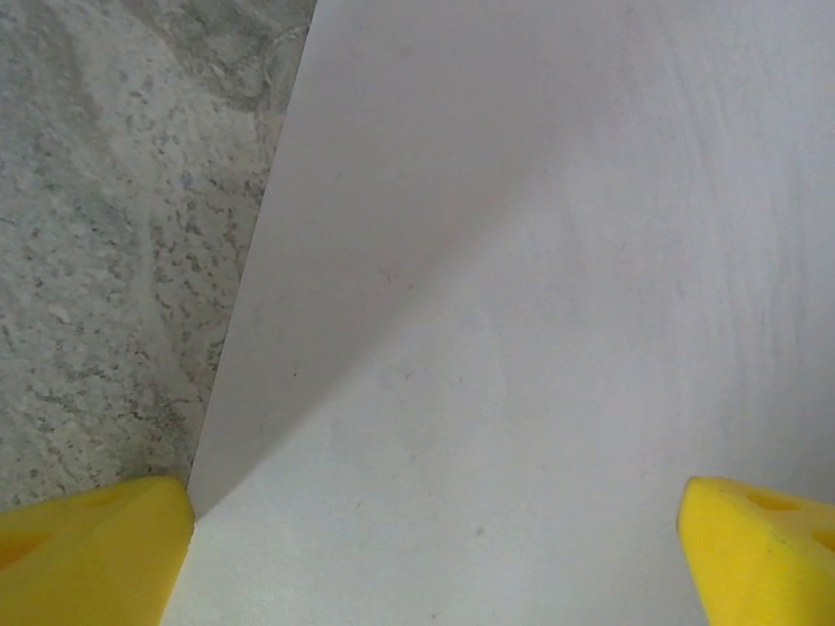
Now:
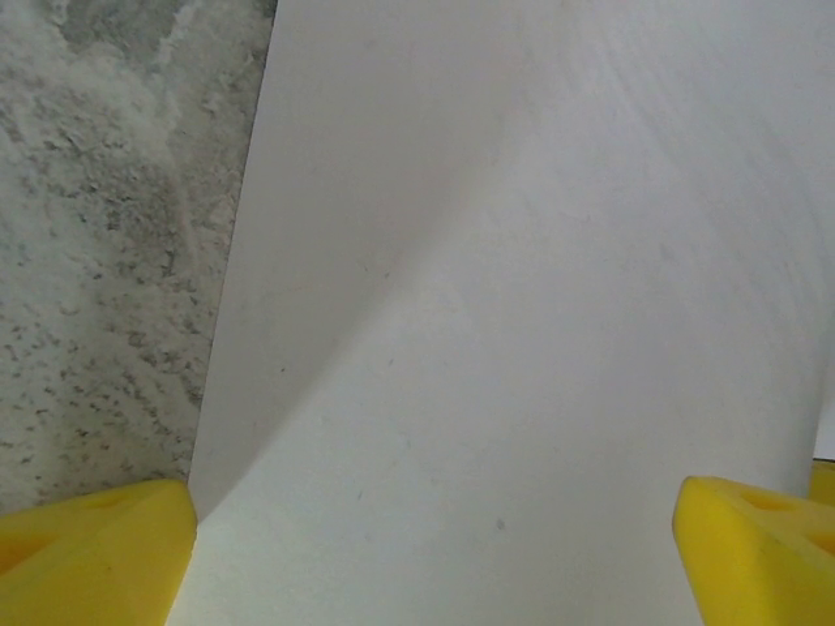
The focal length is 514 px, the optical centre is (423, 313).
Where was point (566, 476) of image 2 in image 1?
hidden
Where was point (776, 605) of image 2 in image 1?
on the gripper
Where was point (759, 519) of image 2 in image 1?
on the gripper
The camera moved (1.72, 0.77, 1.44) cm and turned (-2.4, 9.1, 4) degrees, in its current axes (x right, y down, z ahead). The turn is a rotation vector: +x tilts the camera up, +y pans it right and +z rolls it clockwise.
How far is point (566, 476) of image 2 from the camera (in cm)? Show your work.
Same point in image 1: hidden, so can't triangulate
Estimated depth ≈ 13.9 cm
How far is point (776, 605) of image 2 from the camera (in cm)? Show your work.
Same point in image 1: it moves with the camera, so can't triangulate
Estimated depth ≈ 6.7 cm
